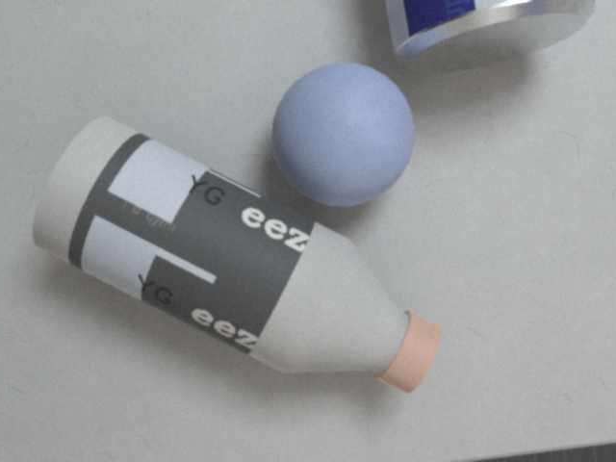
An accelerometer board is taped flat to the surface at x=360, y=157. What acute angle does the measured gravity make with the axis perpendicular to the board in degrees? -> 25
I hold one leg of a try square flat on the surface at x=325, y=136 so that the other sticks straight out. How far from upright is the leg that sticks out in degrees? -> 23
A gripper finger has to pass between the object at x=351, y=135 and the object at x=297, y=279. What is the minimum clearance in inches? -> 0.3
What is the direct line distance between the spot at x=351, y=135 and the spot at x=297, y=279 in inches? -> 2.2
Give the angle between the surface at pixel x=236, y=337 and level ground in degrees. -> 53
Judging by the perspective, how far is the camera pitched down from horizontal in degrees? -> 87
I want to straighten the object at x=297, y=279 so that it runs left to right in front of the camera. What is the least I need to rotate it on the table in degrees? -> 27
